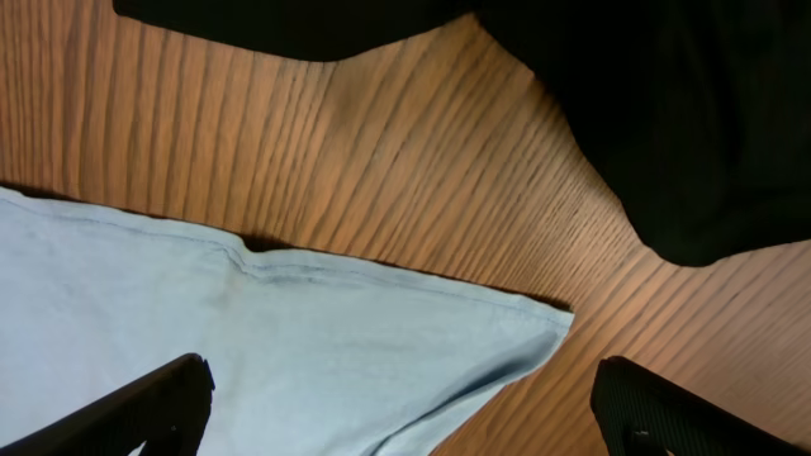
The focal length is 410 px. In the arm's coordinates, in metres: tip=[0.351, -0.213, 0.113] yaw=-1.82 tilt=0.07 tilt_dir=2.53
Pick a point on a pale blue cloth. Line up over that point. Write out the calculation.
Pale blue cloth: pixel (361, 350)
Where the gripper would land: (409, 181)
Offset right in the image: about -0.028 m
Offset up in the image: about -0.110 m
Image right, in the arm's axes = (cos(yaw), sin(yaw)) = (cos(-1.82), sin(-1.82)) = (-0.247, -0.969)
Image up, in the arm's axes = (-sin(yaw), cos(yaw)) = (0.969, -0.247)
Move = offset right * image right + offset up * image up = -0.028 * (-0.247, -0.969) + (-0.110) * (0.969, -0.247) = (-0.100, 0.054) m
Goal = tip + move = (0.351, -0.213) + (-0.100, 0.054) = (0.251, -0.159) m
Distance to move = sqrt((-0.100)^2 + 0.054^2) = 0.114 m
Lined up before the move (within 0.02 m)? 0.114 >= 0.02, so no
